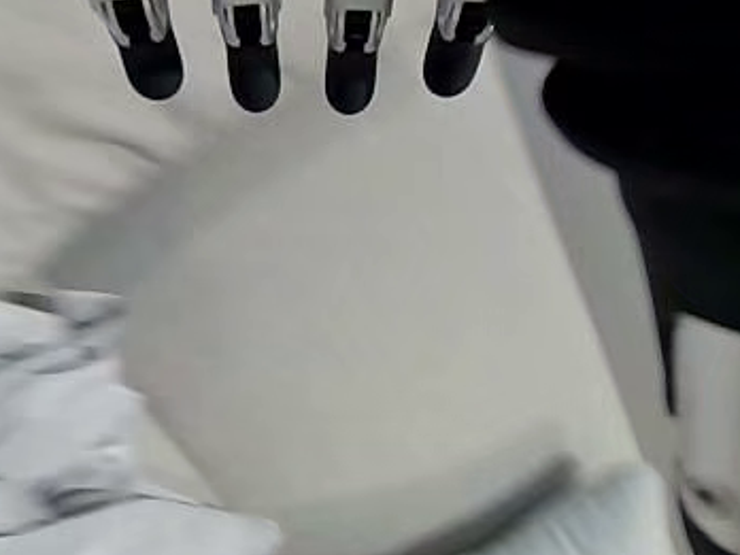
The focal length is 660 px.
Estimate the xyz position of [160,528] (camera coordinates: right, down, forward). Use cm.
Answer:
(-11.6, 13.8, 37.1)

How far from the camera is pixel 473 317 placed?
54.1 cm

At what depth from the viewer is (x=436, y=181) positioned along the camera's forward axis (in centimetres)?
48.7

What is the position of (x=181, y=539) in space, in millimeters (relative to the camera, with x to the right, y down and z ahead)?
(-108, 149, 384)

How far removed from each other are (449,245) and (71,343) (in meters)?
0.28

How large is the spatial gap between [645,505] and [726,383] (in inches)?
24.28

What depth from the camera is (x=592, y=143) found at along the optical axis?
0.06 meters

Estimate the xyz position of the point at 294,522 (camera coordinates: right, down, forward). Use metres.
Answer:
(-0.066, 0.212, 0.587)

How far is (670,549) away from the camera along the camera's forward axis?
1.982 feet

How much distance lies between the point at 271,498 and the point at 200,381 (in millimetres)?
136

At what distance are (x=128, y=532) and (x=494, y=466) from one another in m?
0.35

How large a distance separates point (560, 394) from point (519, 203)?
0.609ft

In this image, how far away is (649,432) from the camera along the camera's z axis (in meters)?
0.65

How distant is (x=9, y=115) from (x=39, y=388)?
13.1cm

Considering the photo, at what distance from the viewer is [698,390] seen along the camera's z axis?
82 mm

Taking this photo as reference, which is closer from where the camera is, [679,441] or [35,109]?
[679,441]

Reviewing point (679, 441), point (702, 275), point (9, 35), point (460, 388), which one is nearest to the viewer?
point (702, 275)

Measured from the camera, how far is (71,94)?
28.8cm

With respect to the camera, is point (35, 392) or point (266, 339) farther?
point (266, 339)

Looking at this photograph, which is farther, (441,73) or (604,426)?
(604,426)

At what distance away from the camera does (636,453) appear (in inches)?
25.82

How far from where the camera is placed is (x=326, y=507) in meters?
0.59

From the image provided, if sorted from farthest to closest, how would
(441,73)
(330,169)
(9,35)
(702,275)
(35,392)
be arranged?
(330,169) → (35,392) → (9,35) → (441,73) → (702,275)
